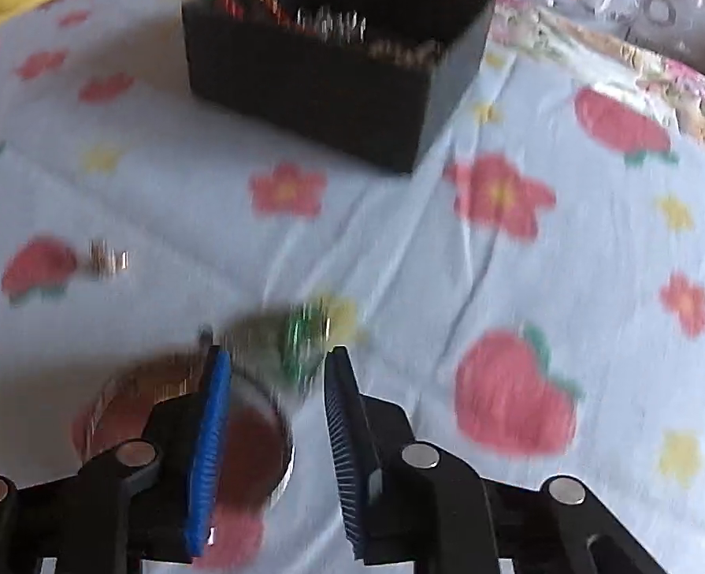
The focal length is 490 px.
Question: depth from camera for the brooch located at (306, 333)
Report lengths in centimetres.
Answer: Its depth is about 16.3 centimetres.

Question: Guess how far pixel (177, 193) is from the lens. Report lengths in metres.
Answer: About 0.197 metres from the camera.

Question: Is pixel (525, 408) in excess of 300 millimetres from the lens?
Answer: No

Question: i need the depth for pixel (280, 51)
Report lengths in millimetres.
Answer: Estimated at 191 millimetres.

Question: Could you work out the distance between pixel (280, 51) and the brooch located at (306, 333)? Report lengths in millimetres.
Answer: Roughly 121 millimetres.

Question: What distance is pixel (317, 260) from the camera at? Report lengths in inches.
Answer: Approximately 7.3 inches.

